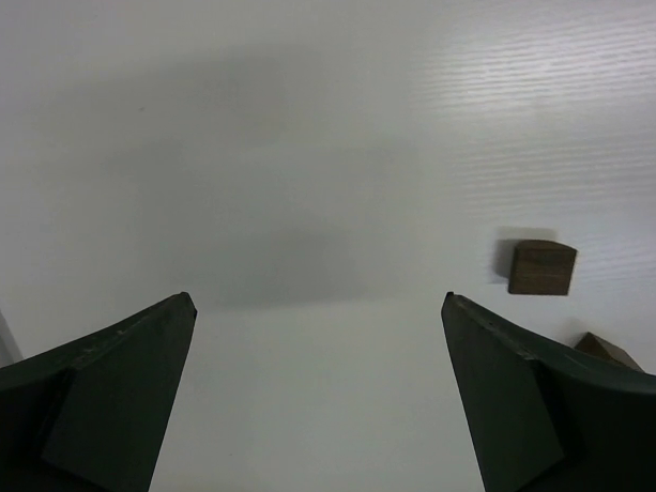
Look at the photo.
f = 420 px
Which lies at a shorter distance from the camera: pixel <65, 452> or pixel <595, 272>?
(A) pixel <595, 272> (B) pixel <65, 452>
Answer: B
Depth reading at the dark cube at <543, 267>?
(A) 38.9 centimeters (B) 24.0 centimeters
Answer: B
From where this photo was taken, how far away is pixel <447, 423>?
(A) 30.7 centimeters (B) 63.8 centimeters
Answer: A
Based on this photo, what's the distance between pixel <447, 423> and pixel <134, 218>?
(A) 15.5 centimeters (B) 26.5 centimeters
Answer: B
